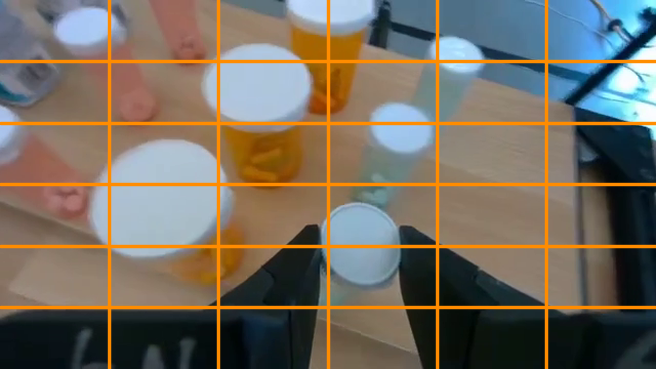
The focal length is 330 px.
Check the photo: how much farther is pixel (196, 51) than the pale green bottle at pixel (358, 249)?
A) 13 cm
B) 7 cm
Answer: A
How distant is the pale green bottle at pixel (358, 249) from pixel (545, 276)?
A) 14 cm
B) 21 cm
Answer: A
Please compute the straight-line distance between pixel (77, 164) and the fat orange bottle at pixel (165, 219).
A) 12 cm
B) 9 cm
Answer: A
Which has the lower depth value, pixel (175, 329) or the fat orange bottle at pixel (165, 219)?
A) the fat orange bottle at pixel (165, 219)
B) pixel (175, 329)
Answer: B
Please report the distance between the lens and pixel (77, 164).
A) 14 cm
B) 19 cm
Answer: B
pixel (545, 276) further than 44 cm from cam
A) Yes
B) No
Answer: B
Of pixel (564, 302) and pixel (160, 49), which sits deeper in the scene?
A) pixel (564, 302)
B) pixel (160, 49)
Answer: B
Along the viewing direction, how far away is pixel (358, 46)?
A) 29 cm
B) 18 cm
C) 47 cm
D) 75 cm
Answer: B
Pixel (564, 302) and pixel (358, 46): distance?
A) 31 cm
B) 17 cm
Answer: B
